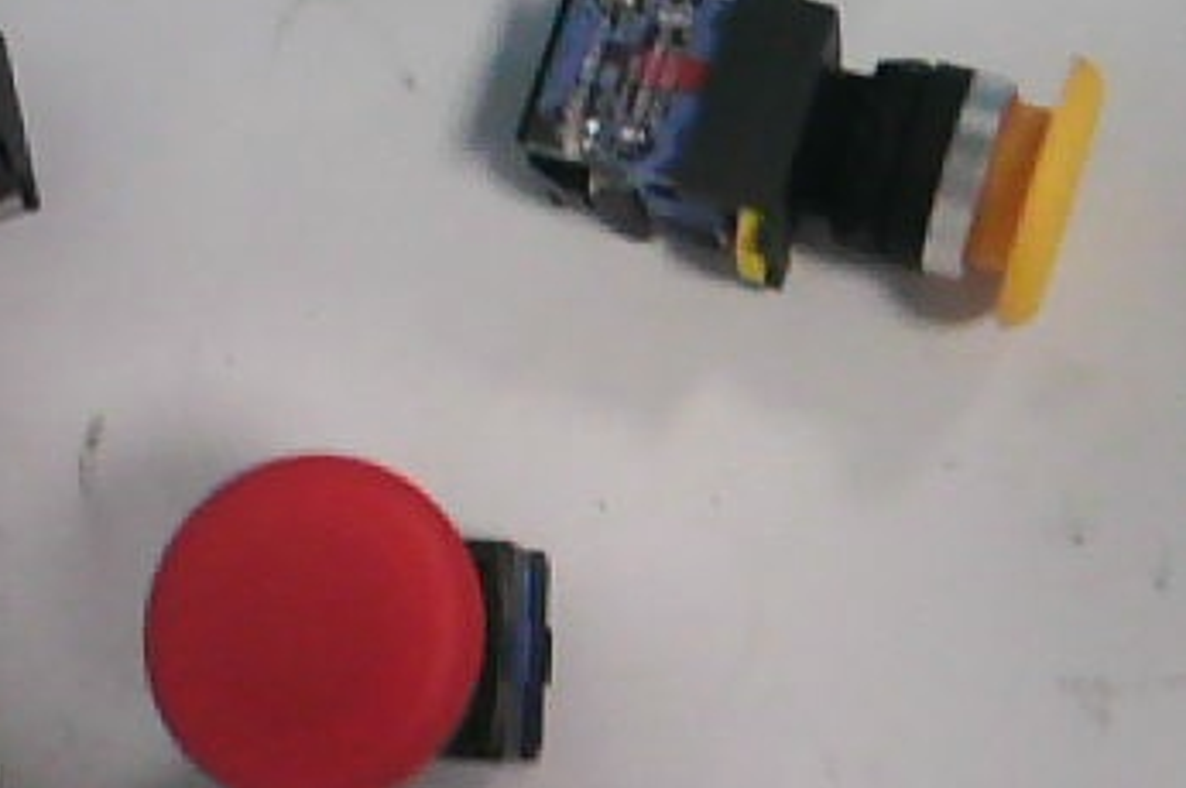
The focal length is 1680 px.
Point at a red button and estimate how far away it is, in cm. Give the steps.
Location: (317, 625)
Opposite edges: (145, 633), (481, 633)
Size in pixels = 481 - 145 = 336 px
Physical size ~ 3.8 cm
Depth = focal length * physical size / size in pixels = 1680 * 3.8 / 336 = 19.0 cm
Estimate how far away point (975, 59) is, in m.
0.262
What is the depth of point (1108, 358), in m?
0.251
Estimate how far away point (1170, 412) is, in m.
0.248
